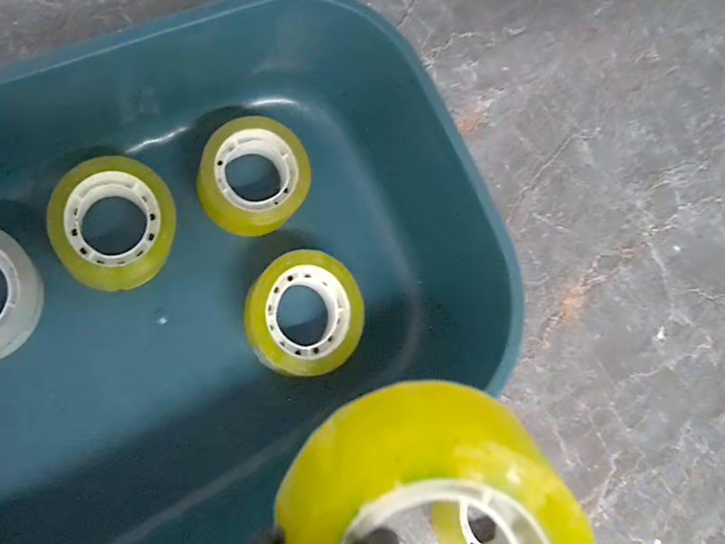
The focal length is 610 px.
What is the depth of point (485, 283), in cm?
23.8
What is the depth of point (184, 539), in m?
0.22
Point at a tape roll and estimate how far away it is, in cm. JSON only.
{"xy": [107, 178], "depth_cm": 24.4}
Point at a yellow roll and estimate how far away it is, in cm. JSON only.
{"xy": [252, 136], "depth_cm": 26.5}
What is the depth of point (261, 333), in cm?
24.4
